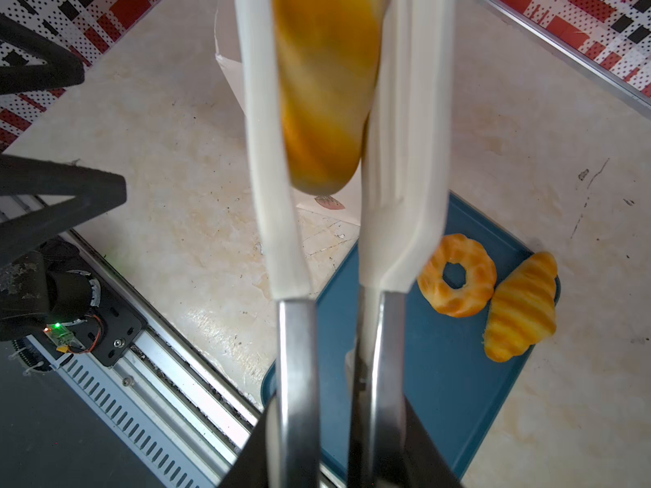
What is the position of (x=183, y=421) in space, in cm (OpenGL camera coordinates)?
(-18.8, -22.0, -37.4)

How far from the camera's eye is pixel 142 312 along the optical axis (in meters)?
0.40

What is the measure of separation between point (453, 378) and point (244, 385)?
28.2 centimetres

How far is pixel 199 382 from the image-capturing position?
0.38m

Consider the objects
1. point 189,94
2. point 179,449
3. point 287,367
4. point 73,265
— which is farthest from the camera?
point 189,94

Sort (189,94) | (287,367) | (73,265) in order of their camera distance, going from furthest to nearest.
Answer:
(189,94)
(73,265)
(287,367)

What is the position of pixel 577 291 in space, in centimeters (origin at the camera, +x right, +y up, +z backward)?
(36.4, -6.4, -38.4)

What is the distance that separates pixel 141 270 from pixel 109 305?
0.183ft

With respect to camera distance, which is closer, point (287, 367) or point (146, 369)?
point (287, 367)

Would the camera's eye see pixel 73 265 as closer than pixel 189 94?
Yes

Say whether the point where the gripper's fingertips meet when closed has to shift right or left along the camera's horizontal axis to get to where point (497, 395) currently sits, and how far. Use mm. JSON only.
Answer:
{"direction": "right", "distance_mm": 228}

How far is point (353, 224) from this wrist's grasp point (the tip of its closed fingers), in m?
0.32

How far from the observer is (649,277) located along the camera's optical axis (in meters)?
0.38

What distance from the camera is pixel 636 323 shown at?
1.231ft

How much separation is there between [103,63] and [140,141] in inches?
6.05

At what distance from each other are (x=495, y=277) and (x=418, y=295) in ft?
0.34

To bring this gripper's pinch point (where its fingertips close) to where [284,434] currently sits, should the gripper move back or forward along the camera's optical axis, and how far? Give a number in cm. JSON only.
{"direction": "back", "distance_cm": 3.7}

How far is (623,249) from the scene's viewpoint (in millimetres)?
391

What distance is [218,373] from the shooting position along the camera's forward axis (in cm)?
38.7

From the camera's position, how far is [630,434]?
0.35 m

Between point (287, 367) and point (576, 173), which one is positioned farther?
point (576, 173)

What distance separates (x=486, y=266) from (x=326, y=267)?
218 millimetres

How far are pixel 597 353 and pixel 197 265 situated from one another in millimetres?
576

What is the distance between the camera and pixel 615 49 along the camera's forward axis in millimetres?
441

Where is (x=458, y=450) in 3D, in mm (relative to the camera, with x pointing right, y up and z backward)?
(173, -250, -354)

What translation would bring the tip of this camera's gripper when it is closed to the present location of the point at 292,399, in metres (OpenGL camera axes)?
(-0.009, 0.018, 0.037)

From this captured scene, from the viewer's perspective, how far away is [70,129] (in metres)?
0.45
